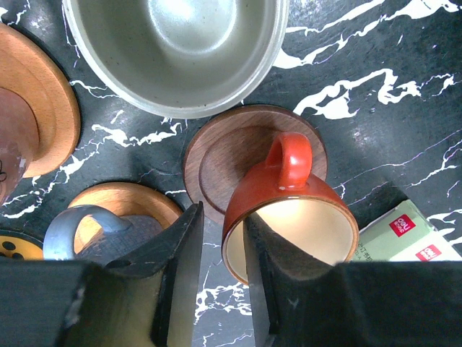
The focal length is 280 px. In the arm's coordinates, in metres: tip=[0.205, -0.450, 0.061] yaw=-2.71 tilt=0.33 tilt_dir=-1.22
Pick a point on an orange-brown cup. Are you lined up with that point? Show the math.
Orange-brown cup: pixel (289, 199)
Going straight down, the gripper lands at: (222, 211)
Error right in the picture ≈ 0.027 m
Error up in the picture ≈ 0.026 m
Picture right, in the arm's axes = (cos(yaw), sin(yaw)) = (cos(-2.71), sin(-2.71)) = (-0.908, -0.418)
Picture up, in the arm's axes = (-sin(yaw), cos(yaw)) = (0.418, -0.908)
Move = error right × picture right + error up × picture up = 0.027 × (-0.908, -0.418) + 0.026 × (0.418, -0.908) = (-0.014, -0.035) m
Target = tip + move = (0.205, -0.450) + (-0.014, -0.035) = (0.191, -0.485) m
Distance to move = √((-0.014)² + (-0.035)²) = 0.038 m
Lined up (within 0.02 m)? 0.038 ≥ 0.02, so no
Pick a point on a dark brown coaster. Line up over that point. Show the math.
Dark brown coaster: pixel (231, 152)
Going straight down, the gripper lands at: (222, 211)
Error right in the picture ≈ 0.006 m
Error up in the picture ≈ 0.018 m
Picture right, in the arm's axes = (cos(yaw), sin(yaw)) = (cos(-2.71), sin(-2.71)) = (-0.908, -0.418)
Picture up, in the arm's axes = (-sin(yaw), cos(yaw)) = (0.418, -0.908)
Move = error right × picture right + error up × picture up = 0.006 × (-0.908, -0.418) + 0.018 × (0.418, -0.908) = (0.002, -0.019) m
Target = tip + move = (0.205, -0.450) + (0.002, -0.019) = (0.207, -0.469) m
Distance to move = √(0.002² + (-0.019)²) = 0.019 m
Already lined up (within 0.02 m)? 0.019 < 0.02, so yes
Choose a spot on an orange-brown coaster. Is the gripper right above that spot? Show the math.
Orange-brown coaster: pixel (130, 196)
Going straight down, the gripper lands at: (222, 211)
Error right in the picture ≈ -0.059 m
Error up in the picture ≈ -0.014 m, ignoring height (the point only appears above the landing spot because of the viewpoint)
Picture right, in the arm's axes = (cos(yaw), sin(yaw)) = (cos(-2.71), sin(-2.71)) = (-0.908, -0.418)
Picture up, in the arm's axes = (-sin(yaw), cos(yaw)) = (0.418, -0.908)
Move = error right × picture right + error up × picture up = -0.059 × (-0.908, -0.418) + (-0.014) × (0.418, -0.908) = (0.048, 0.037) m
Target = tip + move = (0.205, -0.450) + (0.048, 0.037) = (0.253, -0.413) m
Distance to move = √(0.048² + 0.037²) = 0.061 m
Lined up (within 0.02 m)? 0.061 ≥ 0.02, so no
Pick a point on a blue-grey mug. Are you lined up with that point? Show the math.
Blue-grey mug: pixel (62, 230)
Going straight down, the gripper lands at: (222, 211)
Error right in the picture ≈ -0.067 m
Error up in the picture ≈ 0.013 m, ignoring height (the point only appears below the landing spot because of the viewpoint)
Picture right, in the arm's axes = (cos(yaw), sin(yaw)) = (cos(-2.71), sin(-2.71)) = (-0.908, -0.418)
Picture up, in the arm's axes = (-sin(yaw), cos(yaw)) = (0.418, -0.908)
Move = error right × picture right + error up × picture up = -0.067 × (-0.908, -0.418) + 0.013 × (0.418, -0.908) = (0.066, 0.016) m
Target = tip + move = (0.205, -0.450) + (0.066, 0.016) = (0.271, -0.434) m
Distance to move = √(0.066² + 0.016²) = 0.068 m
Lined up (within 0.02 m)? 0.068 ≥ 0.02, so no
